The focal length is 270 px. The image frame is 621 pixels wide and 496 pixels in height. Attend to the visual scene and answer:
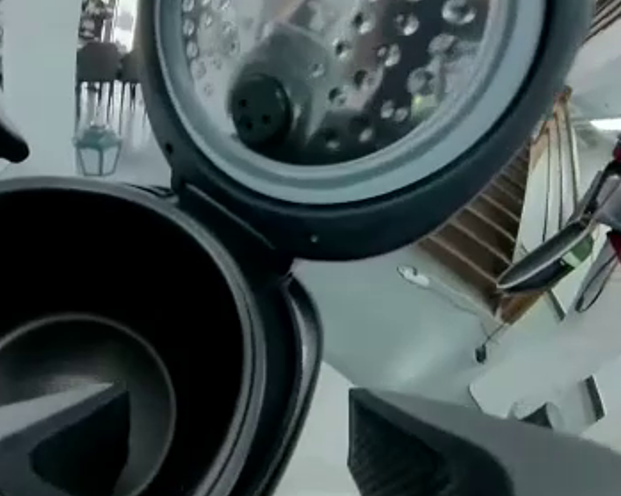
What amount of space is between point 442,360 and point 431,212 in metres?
1.502

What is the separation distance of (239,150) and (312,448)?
31.4 centimetres

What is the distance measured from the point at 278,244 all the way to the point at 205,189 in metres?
0.073

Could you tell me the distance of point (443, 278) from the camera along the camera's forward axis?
204.5 cm

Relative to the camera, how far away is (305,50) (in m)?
0.125

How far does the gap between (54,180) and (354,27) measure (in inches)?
8.45

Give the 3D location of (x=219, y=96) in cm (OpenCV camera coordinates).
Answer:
(-5.6, -10.3, 16.0)

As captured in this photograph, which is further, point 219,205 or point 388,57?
point 219,205

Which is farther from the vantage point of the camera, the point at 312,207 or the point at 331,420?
the point at 331,420

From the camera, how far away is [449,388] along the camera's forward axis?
3.947ft

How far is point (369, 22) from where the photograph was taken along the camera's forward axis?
0.345 ft

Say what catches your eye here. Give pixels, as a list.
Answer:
- dark inner pot (54, 360)

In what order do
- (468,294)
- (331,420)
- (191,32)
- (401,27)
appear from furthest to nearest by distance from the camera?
(468,294) > (331,420) > (191,32) > (401,27)

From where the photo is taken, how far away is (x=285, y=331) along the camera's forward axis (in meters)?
0.148

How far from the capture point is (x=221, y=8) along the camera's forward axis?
131 mm

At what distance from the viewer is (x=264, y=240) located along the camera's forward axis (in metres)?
0.174

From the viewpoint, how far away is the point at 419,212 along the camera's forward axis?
119mm

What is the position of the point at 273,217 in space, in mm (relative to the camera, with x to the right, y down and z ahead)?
(-22, -19, 164)
